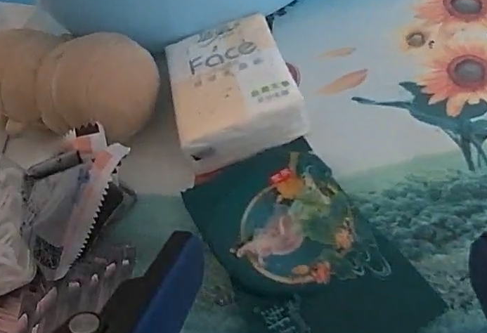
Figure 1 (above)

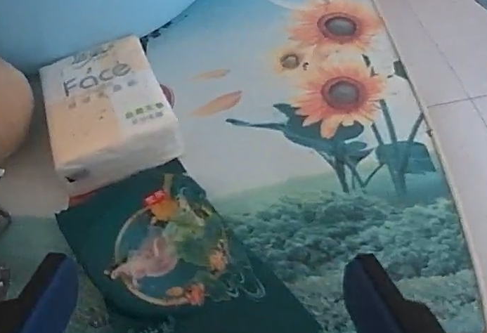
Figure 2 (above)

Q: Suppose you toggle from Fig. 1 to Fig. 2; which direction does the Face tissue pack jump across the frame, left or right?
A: left
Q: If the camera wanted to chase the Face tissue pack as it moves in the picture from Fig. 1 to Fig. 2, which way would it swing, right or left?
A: left
